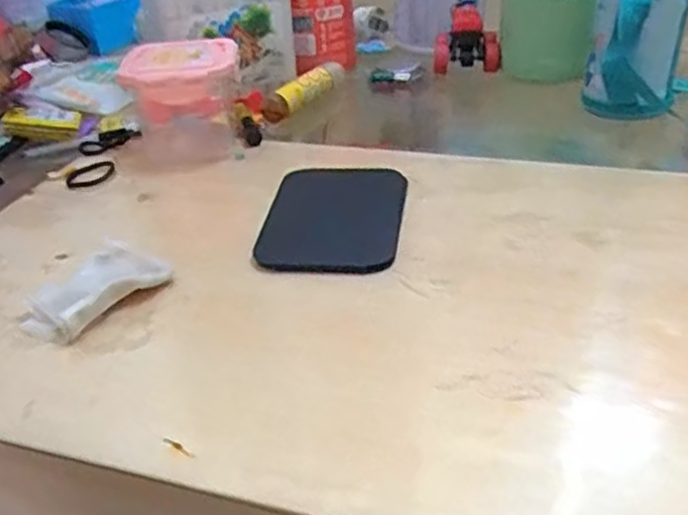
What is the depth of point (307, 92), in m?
0.800
